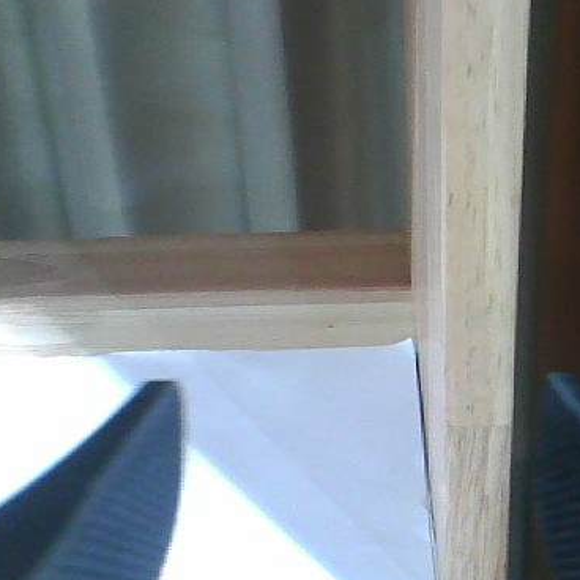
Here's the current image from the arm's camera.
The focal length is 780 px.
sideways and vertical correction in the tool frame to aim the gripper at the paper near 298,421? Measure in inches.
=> Left: 1 in / down: 5 in.
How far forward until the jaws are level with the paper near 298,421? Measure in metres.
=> 0.18 m.
